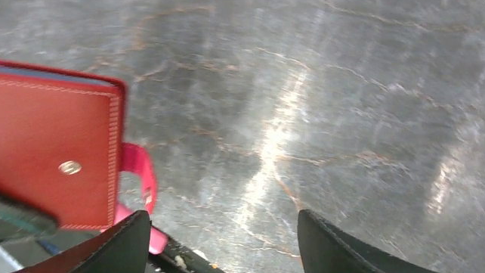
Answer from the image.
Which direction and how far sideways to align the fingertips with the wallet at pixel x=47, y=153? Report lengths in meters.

0.093 m to the left

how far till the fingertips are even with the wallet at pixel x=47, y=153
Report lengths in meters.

0.037 m

